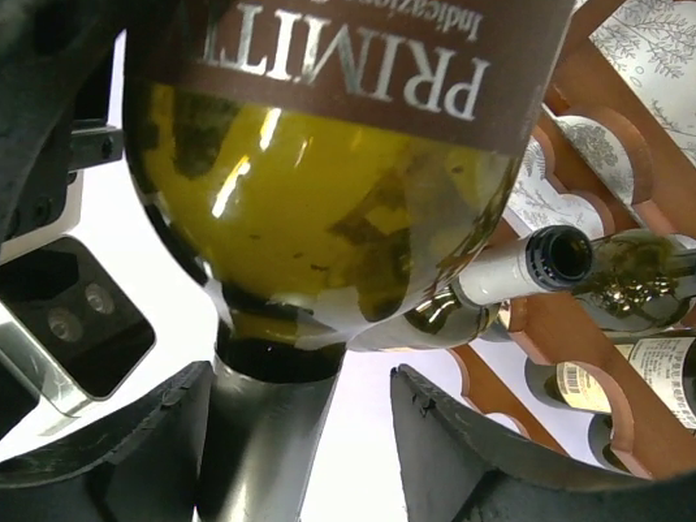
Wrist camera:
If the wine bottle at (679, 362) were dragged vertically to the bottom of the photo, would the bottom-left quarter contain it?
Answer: no
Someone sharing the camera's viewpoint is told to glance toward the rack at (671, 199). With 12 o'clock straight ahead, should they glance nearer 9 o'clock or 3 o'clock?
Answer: 3 o'clock
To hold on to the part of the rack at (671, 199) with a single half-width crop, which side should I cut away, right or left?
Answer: left
